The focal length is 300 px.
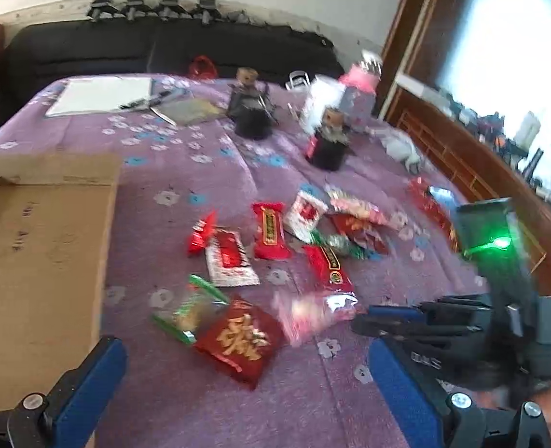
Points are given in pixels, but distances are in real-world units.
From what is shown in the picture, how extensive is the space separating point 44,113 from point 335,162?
0.506 metres

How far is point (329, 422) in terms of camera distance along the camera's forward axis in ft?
0.582

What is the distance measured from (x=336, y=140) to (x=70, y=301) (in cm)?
39.5

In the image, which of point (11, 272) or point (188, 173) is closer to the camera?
point (11, 272)

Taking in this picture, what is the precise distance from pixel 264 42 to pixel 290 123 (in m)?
1.102

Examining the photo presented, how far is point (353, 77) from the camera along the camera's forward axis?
583mm

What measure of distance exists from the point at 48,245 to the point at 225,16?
1600 mm

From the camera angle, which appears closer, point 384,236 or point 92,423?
point 92,423

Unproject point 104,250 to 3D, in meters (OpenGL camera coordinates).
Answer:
(-0.122, -0.017, -0.188)

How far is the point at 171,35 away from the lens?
1168 mm

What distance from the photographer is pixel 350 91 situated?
0.482 metres

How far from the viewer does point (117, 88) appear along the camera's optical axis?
1.630 feet

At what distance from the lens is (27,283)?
0.572 feet

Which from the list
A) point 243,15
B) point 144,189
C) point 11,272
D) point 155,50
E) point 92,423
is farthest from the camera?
point 243,15

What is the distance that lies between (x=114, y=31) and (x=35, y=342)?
4.905ft

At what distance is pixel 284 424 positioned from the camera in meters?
0.169

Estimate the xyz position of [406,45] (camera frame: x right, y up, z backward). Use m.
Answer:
(0.802, 1.073, -1.420)

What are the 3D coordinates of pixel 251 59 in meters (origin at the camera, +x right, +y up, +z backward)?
(-0.103, 0.850, -1.362)

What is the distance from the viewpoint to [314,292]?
0.265m

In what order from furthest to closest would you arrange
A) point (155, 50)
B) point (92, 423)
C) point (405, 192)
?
point (155, 50) → point (405, 192) → point (92, 423)

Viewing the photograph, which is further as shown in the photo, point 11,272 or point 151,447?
point 11,272

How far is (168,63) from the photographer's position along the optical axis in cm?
120.0

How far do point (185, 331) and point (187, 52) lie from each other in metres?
1.420
